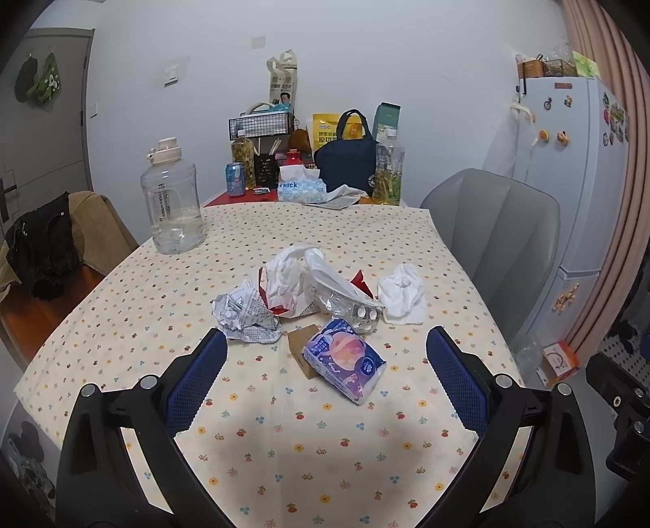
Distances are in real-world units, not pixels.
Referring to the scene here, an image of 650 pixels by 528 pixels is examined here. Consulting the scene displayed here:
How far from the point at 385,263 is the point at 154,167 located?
46.5 centimetres

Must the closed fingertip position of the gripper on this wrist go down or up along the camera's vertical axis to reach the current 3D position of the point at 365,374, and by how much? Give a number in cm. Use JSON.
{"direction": "down", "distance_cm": 6.7}

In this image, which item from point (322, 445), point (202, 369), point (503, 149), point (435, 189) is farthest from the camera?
point (503, 149)

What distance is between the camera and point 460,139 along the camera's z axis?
973mm

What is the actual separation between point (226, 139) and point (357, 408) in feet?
3.867

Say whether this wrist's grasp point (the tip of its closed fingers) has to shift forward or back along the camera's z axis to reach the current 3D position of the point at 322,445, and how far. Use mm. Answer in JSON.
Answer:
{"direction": "forward", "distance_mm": 31}

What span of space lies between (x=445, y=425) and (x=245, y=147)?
0.945m

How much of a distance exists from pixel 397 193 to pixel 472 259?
31.1 cm

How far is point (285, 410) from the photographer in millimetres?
191

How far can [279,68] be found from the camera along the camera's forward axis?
74.6 centimetres

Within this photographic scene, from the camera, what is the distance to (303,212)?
63.3 centimetres

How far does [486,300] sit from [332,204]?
0.535 m

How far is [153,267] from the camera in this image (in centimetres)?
38.9

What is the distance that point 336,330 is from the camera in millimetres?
222

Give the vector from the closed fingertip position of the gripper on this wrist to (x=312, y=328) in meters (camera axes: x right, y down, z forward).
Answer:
(-0.012, 0.036, 0.120)

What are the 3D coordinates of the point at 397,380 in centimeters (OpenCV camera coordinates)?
(7.2, 12.0, 21.9)

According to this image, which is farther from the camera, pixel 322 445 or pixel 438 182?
pixel 438 182

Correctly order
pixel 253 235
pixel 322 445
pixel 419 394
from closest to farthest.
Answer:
pixel 322 445 < pixel 419 394 < pixel 253 235

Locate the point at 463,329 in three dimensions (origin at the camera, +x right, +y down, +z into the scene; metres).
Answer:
(0.178, 0.089, 0.277)

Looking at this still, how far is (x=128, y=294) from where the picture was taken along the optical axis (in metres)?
0.317

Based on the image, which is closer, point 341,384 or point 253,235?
point 341,384

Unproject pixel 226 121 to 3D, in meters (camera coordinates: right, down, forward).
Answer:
(-0.455, -0.641, 0.968)

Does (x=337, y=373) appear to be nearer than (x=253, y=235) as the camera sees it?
Yes

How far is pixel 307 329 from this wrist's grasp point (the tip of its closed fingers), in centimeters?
12.5

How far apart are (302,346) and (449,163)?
1.158 meters

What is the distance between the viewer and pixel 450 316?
0.300 m

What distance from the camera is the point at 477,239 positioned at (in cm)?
65.7
